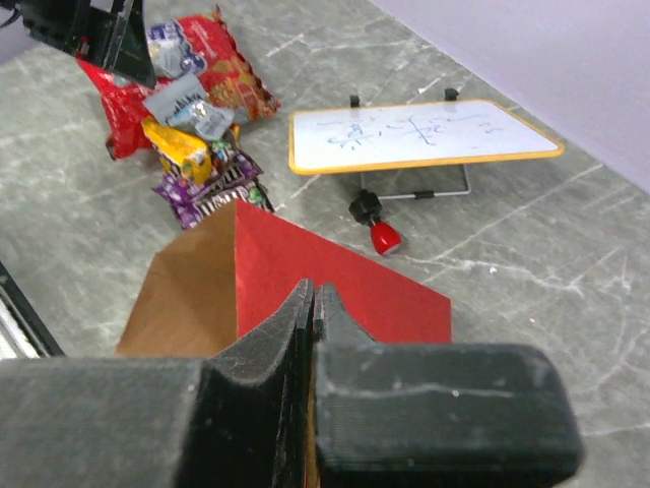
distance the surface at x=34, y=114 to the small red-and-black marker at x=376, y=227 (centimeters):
54
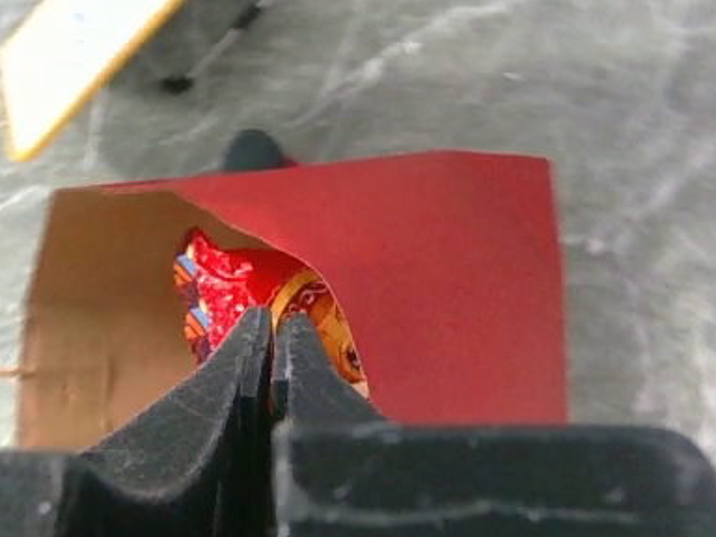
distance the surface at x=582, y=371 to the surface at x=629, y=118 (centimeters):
17
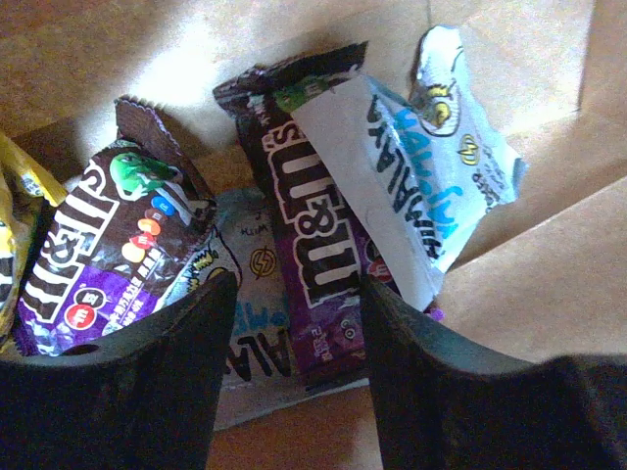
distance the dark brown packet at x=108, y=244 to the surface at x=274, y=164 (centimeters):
7
